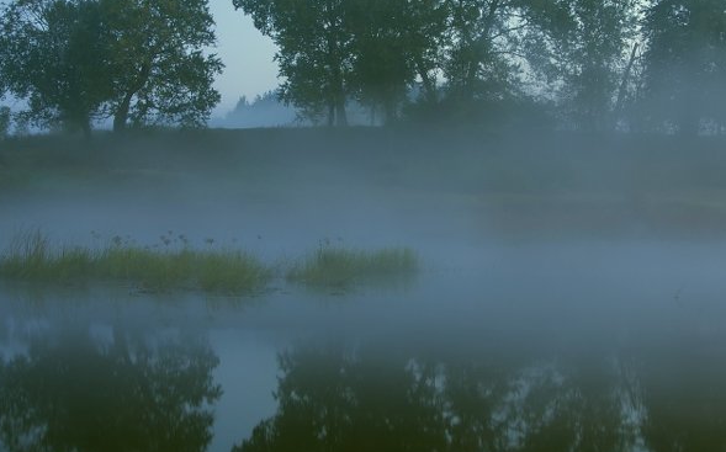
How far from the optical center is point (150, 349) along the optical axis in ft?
46.7

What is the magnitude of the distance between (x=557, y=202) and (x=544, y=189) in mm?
3604

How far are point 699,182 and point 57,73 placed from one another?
87.2 feet

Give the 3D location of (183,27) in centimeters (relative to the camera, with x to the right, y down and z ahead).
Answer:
(-730, -808, 4754)

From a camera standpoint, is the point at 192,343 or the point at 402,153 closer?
the point at 192,343

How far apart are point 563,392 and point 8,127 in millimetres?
45030

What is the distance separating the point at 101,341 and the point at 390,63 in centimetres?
3043

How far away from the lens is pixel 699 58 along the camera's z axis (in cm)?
4684

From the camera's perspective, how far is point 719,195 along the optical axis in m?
36.0

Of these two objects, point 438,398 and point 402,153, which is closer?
point 438,398

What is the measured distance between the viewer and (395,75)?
44730 millimetres

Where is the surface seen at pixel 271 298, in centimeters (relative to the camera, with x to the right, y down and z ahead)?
(-148, 119, 1895)

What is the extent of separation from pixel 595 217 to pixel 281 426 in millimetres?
22963

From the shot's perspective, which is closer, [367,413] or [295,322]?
[367,413]

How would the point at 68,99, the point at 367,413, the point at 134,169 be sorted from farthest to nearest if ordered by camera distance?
the point at 68,99 > the point at 134,169 > the point at 367,413

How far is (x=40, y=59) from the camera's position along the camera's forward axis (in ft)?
161

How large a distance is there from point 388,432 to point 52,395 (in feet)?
11.8

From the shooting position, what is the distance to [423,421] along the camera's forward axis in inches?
415

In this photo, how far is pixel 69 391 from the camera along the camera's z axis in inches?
463

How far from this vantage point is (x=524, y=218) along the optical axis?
32.1 metres

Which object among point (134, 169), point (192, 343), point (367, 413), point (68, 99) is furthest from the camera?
point (68, 99)

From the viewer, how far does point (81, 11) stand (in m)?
49.1

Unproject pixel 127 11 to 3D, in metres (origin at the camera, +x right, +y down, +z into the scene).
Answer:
(-9.26, -8.46, 46.16)
